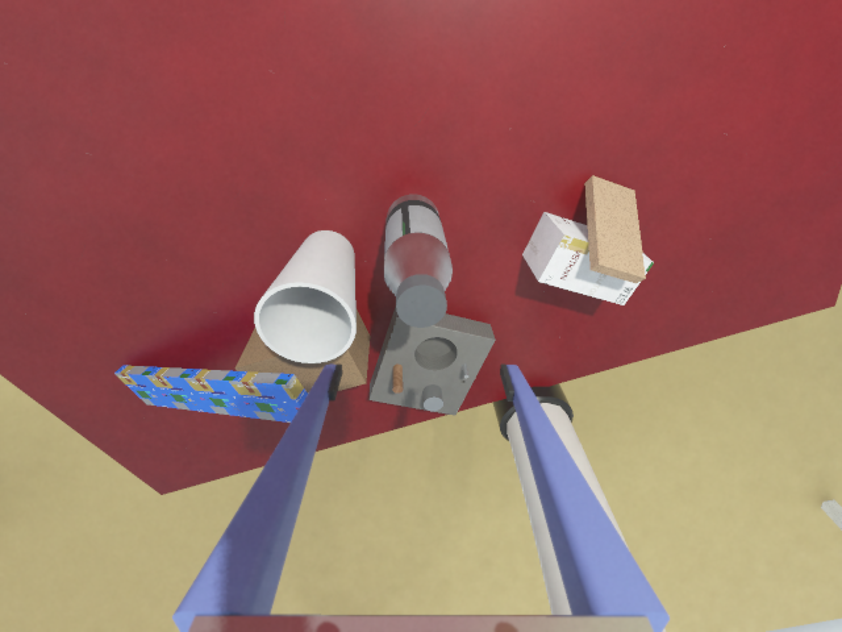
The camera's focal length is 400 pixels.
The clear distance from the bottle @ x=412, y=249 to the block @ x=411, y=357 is 62 mm.
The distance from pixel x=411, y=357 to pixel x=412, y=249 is 171 mm.
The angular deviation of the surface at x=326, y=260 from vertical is 5 deg.
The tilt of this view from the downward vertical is 35 deg.
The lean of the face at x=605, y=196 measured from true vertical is 33 deg.
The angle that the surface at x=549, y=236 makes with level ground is 90 deg.
